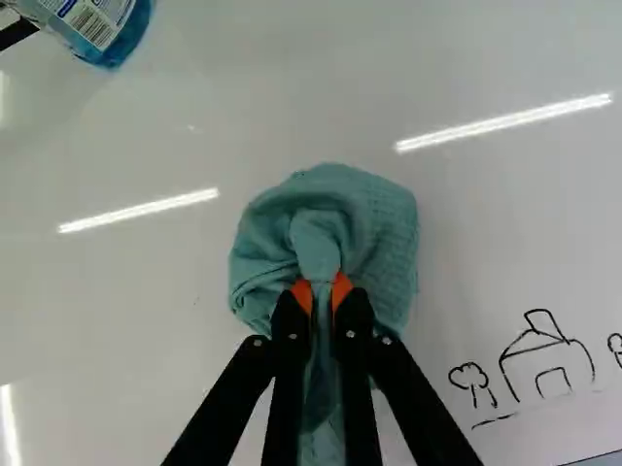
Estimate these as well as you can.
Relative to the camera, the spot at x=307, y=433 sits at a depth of 0.13 m.
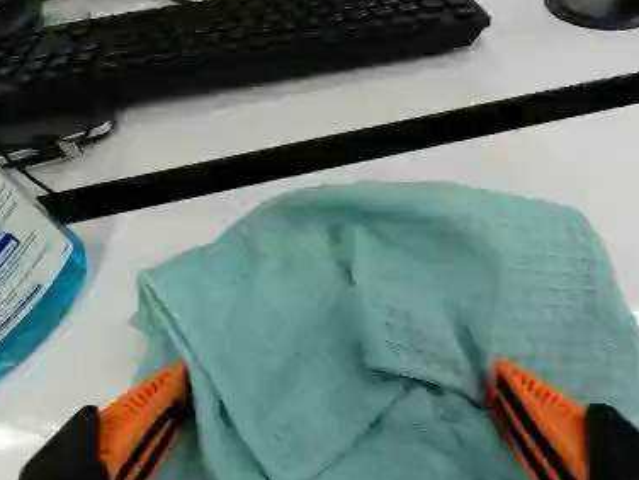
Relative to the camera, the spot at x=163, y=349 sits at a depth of 0.19 m.
